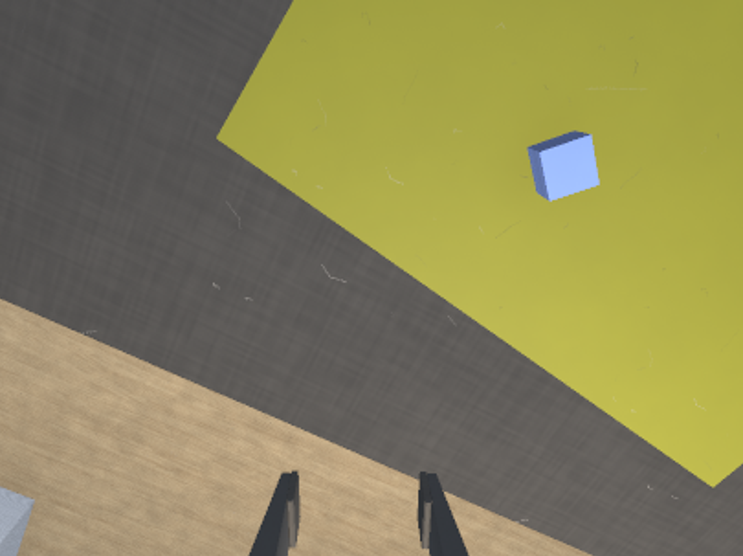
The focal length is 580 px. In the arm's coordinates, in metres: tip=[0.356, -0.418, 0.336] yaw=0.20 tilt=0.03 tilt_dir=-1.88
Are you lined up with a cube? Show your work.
Cube: at (564, 166)
Spot straight below the gripper: (365, 263)
Offset right in the image ≈ 0.120 m
Offset up in the image ≈ 0.070 m
Image right, in the arm's axes = (cos(yaw), sin(yaw)) = (cos(0.20), sin(0.20)) = (0.980, 0.199)
Image up, in the arm's axes = (-sin(yaw), cos(yaw)) = (-0.199, 0.980)
Move = offset right * image right + offset up * image up = 0.120 * (0.980, 0.199) + 0.070 * (-0.199, 0.980) = (0.104, 0.092) m
Target = tip + move = (0.356, -0.418) + (0.104, 0.092) = (0.460, -0.326) m
Length of the move = sqrt(0.104^2 + 0.092^2) = 0.139 m
Lined up (within 0.02 m)? 0.139 >= 0.02, so no
